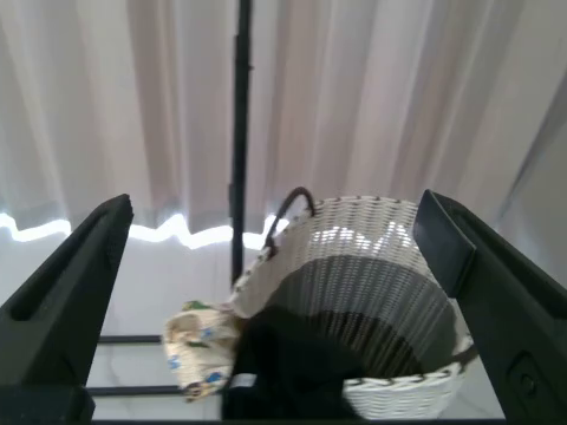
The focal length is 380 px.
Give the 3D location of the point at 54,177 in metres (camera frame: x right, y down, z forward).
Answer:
(-0.706, -0.108, 1.112)

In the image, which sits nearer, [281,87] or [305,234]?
[305,234]

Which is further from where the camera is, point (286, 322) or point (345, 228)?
point (345, 228)

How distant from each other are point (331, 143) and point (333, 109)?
4.02 inches

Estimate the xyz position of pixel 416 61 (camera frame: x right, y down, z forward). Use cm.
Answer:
(34.5, -39.5, 103.6)

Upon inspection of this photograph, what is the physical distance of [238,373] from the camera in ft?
1.202

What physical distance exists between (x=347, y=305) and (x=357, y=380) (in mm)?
452

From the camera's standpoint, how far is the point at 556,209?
3.715 ft

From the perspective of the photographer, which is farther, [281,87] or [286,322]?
[281,87]

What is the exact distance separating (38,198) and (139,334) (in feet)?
1.958

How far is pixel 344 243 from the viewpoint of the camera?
77.5cm

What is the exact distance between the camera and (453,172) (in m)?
1.234

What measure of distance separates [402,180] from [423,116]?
0.673 feet

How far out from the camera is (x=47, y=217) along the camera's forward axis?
1188 millimetres

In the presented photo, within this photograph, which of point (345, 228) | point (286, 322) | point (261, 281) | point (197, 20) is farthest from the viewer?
point (197, 20)

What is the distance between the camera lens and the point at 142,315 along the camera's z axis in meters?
0.981

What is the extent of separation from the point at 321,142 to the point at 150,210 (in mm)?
577

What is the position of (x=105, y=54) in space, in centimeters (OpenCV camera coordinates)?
(-45.6, -40.6, 93.6)

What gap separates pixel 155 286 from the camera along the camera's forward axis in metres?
1.064

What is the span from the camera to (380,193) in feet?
4.077

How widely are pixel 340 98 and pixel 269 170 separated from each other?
0.290m

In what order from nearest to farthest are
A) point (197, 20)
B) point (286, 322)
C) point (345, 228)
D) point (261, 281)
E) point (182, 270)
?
point (286, 322)
point (261, 281)
point (345, 228)
point (197, 20)
point (182, 270)

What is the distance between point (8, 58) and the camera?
0.929 m
